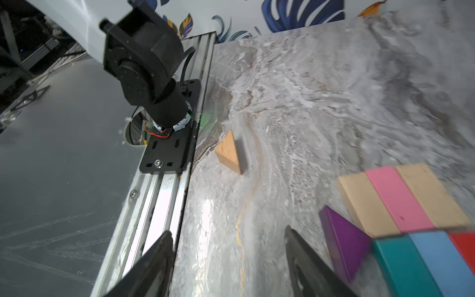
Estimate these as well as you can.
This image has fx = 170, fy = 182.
the rectangle at (409, 217) forward separation from fingertips along the gripper's axis: 52 mm
the rectangle at (409, 217) offset left or right of the gripper: 170 mm right
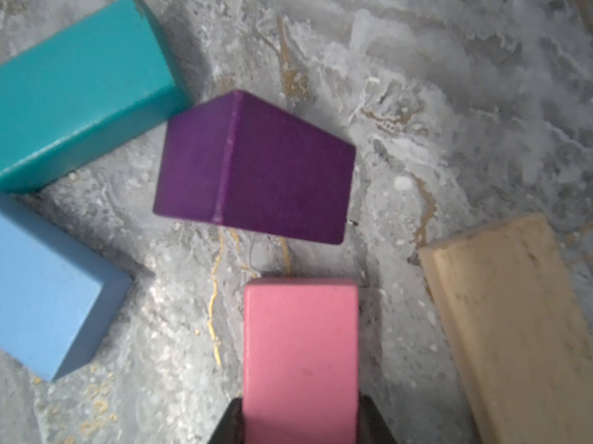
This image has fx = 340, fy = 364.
the purple block at (255, 171) forward separation from fingertips along the gripper's axis: 12 mm
the teal block at (93, 86) offset left or right of the gripper: 55 mm left
